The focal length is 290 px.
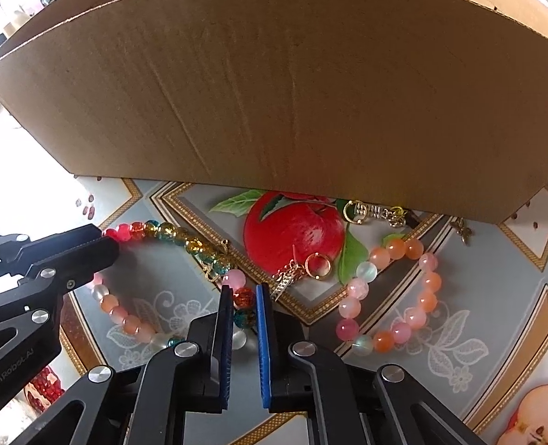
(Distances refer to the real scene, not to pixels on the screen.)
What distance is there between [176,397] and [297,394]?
3.2cm

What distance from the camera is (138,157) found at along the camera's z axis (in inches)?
5.77

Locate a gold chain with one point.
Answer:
(375,213)

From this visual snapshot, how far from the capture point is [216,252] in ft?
0.466

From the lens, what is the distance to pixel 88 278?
122mm

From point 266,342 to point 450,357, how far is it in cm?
9.8

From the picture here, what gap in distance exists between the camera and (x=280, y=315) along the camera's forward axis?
10.2 centimetres

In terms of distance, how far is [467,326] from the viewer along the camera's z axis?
0.114 meters

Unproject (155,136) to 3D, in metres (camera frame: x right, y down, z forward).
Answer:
(-0.058, -0.043, 0.127)

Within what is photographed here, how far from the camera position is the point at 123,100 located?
0.105 meters

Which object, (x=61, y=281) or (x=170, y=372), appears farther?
(x=61, y=281)

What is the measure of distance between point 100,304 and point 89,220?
65mm

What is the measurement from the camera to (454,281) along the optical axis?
0.125 meters

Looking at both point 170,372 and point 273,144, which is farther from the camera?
point 273,144

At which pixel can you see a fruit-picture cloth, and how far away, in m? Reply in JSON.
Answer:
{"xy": [486, 292], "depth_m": 0.119}

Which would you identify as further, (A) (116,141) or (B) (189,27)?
(A) (116,141)

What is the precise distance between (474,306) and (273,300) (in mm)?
107

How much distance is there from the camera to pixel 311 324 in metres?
0.126

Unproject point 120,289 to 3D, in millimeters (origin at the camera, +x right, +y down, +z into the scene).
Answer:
(-87, 38, 141)
